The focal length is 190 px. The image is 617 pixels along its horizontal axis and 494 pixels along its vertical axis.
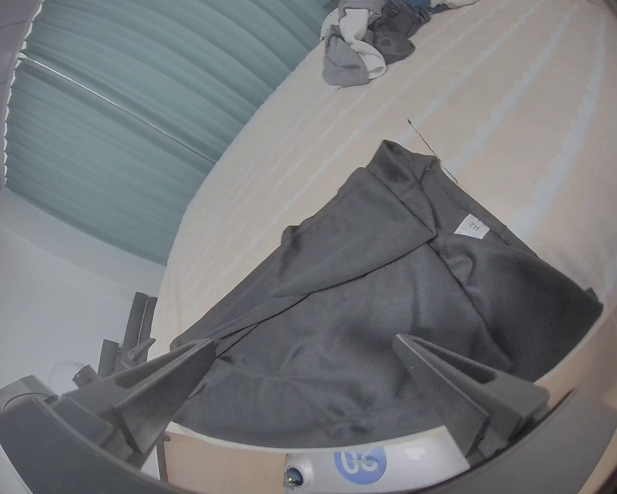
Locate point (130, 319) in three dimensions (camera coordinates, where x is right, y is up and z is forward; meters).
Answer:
(-1.967, -0.824, 1.613)

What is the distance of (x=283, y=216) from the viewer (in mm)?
297

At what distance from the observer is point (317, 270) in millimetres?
182

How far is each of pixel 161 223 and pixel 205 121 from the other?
1218 millimetres

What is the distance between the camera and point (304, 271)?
0.197 meters

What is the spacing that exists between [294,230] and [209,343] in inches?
6.57

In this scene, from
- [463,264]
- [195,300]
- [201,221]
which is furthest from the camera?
[201,221]

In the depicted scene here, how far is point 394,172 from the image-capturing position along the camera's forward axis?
0.170 m

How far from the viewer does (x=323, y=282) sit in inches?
6.92

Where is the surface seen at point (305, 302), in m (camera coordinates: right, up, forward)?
(-0.003, -0.054, 0.186)

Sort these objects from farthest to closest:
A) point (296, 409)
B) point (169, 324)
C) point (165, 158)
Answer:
point (165, 158) > point (169, 324) > point (296, 409)

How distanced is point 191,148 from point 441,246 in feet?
6.069

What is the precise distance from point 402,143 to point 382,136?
0.115ft

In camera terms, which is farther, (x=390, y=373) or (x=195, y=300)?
(x=195, y=300)

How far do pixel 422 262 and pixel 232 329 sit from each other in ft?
0.820

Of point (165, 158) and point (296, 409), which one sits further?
point (165, 158)

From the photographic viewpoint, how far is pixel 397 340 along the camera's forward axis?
8.6cm

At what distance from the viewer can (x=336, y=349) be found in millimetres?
141

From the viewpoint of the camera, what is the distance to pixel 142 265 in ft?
6.560

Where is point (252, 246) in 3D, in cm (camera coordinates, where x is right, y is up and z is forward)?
(-9.7, 0.1, 32.9)

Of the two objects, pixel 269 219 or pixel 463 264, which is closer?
pixel 463 264

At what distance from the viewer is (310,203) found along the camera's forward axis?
262mm

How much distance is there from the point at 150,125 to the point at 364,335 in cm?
193.7
